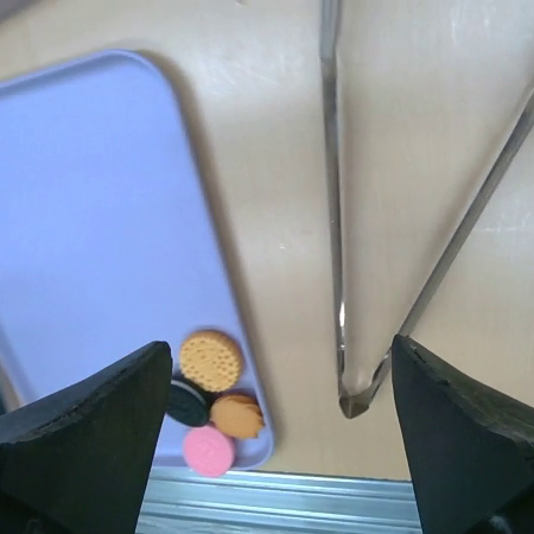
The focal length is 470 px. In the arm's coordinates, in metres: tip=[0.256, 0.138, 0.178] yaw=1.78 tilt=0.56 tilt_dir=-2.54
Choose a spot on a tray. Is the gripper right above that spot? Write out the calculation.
Tray: pixel (58, 183)
Spot straight below the gripper: (346, 233)
Offset right in the picture: about -0.196 m
Offset up in the picture: about 0.028 m
Picture right, in the arm's axes = (cos(yaw), sin(yaw)) = (cos(1.78), sin(1.78)) = (-0.208, 0.978)
Picture up, in the arm's axes = (-sin(yaw), cos(yaw)) = (-0.978, -0.208)
Move = offset right * picture right + offset up * picture up = -0.196 * (-0.208, 0.978) + 0.028 * (-0.978, -0.208) = (0.013, -0.198) m
New position = tip + move = (0.256, 0.138) + (0.013, -0.198) = (0.269, -0.060) m
Distance to move = sqrt(0.013^2 + (-0.198)^2) = 0.198 m
Lined up (within 0.02 m)? 0.198 >= 0.02, so no
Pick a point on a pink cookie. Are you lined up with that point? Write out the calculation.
Pink cookie: pixel (208, 450)
Spot straight below the gripper: (346, 233)
Offset right in the picture: about -0.105 m
Offset up in the picture: about -0.177 m
Picture right, in the arm's axes = (cos(yaw), sin(yaw)) = (cos(1.78), sin(1.78)) = (-0.208, 0.978)
Picture up, in the arm's axes = (-sin(yaw), cos(yaw)) = (-0.978, -0.208)
Move = offset right * picture right + offset up * picture up = -0.105 * (-0.208, 0.978) + (-0.177) * (-0.978, -0.208) = (0.195, -0.066) m
New position = tip + move = (0.256, 0.138) + (0.195, -0.066) = (0.451, 0.072) m
Distance to move = sqrt(0.195^2 + (-0.066)^2) = 0.206 m
Lined up (within 0.02 m)? 0.206 >= 0.02, so no
